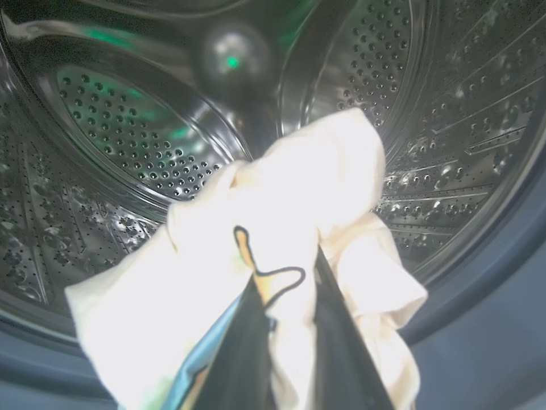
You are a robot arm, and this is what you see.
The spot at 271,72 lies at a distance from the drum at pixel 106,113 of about 225 mm.
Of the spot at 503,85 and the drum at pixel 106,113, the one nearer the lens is the spot at 503,85.
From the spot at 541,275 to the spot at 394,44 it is 342 mm.
